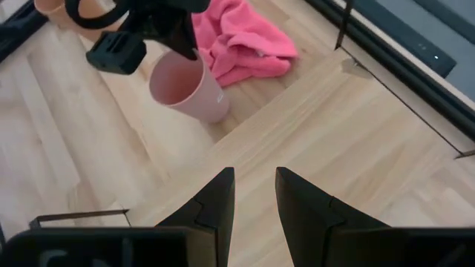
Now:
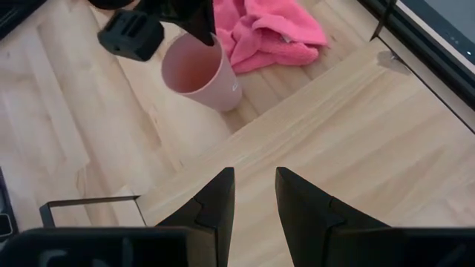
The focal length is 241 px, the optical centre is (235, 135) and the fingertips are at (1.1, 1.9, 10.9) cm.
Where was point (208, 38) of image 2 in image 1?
[190, 53]
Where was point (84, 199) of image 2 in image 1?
[74, 214]
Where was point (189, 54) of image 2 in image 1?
[174, 70]
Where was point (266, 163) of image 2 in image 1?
[247, 169]
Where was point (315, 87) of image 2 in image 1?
[289, 95]
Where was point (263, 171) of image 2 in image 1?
[245, 176]
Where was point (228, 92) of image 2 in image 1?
[213, 103]
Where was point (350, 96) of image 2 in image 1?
[320, 102]
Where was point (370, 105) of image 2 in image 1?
[338, 109]
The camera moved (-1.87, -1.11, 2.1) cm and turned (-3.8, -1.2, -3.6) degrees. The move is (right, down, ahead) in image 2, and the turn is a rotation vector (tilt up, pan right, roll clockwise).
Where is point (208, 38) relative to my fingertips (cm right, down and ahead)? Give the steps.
Match in image 1: (190, 53)
Lens distortion: small
With the camera's turn undone = (190, 53) rotated by (3.8, 1.2, 3.6) degrees = (200, 32)
Parallax in x = 200 - 208 = -8 px, too small to triangulate
Estimated depth: about 27.9 cm
Right of the camera = (x - centre x) * depth / focal length = (208 - 235) * 27.9 / 241 = -3.1 cm
Down from the camera = (y - centre y) * depth / focal length = (38 - 135) * 27.9 / 241 = -11.2 cm
From the fingertips = (right, down, depth) - fingertips = (-3.1, -11.2, 27.9) - (1.1, 1.9, 10.9) = (-4.2, -13.1, 17.0) cm
Between the fingers? no
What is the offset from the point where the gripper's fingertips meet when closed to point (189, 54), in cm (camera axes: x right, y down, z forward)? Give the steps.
Match in image 1: (174, 70)
Lens distortion: small
With the camera's turn undone = (174, 70) rotated by (3.8, 1.2, 3.6) degrees = (183, 49)
Parallax in x = 183 - 189 = -6 px, too small to triangulate
Estimated depth: about 31.2 cm
Right of the camera = (x - centre x) * depth / focal length = (189 - 235) * 31.2 / 241 = -6.0 cm
Down from the camera = (y - centre y) * depth / focal length = (54 - 135) * 31.2 / 241 = -10.5 cm
From the fingertips = (right, down, depth) - fingertips = (-6.0, -10.5, 31.2) - (1.1, 1.9, 10.9) = (-7.1, -12.4, 20.3) cm
Between the fingers? no
